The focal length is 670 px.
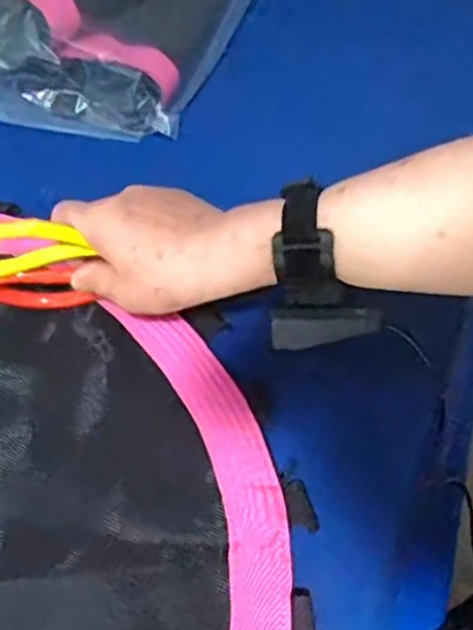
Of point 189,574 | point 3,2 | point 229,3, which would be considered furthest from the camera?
point 229,3

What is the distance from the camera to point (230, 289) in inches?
16.27

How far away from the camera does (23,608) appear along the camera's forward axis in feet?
1.274

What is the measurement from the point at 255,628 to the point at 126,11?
587 mm

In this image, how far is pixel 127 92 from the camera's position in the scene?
2.067 feet

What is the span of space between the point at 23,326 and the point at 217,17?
433mm

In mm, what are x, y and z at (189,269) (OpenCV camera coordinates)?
(-29, -26, 414)

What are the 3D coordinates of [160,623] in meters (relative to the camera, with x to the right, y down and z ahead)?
(-0.046, 0.187, 0.384)

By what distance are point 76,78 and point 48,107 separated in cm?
5.1

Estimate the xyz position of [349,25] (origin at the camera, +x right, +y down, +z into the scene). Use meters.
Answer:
(0.138, -0.353, 0.899)

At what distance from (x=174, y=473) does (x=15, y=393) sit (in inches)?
5.51

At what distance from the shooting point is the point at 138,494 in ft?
1.430

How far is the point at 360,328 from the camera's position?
16.41 inches

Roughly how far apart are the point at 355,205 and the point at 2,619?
1.049ft

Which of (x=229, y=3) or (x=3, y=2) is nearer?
(x=3, y=2)

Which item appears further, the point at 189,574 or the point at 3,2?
the point at 3,2

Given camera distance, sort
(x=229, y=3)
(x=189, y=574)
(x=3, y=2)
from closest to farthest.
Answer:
(x=189, y=574)
(x=3, y=2)
(x=229, y=3)

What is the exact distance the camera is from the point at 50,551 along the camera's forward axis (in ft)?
1.346

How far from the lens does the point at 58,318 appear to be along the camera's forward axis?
1.714 feet

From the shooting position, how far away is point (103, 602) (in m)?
0.390

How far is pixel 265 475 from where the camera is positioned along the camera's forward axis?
0.423 meters

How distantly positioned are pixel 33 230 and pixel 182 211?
4.00 inches
